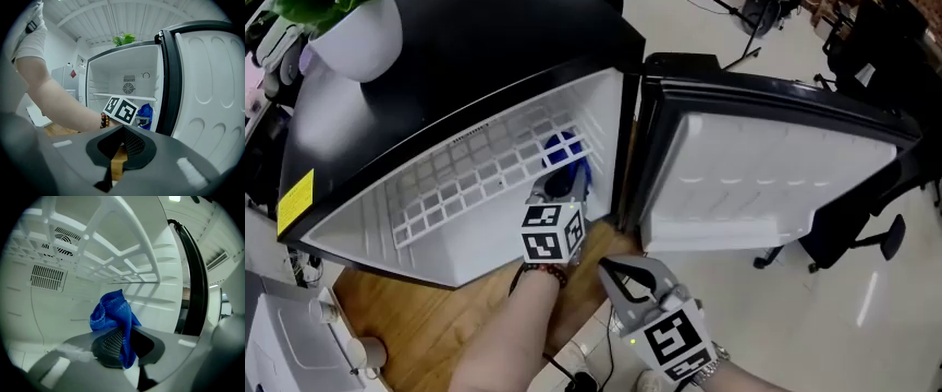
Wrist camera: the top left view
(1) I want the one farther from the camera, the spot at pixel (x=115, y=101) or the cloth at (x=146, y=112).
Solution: the cloth at (x=146, y=112)
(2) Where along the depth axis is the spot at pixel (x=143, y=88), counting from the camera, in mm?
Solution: about 376 mm
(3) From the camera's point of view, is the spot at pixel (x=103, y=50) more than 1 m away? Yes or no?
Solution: yes
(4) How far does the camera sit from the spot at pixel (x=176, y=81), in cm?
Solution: about 9.4 cm
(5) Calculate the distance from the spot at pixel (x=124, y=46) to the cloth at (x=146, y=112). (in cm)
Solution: about 30.8 cm
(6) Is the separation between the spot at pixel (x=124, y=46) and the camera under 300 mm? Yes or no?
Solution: yes
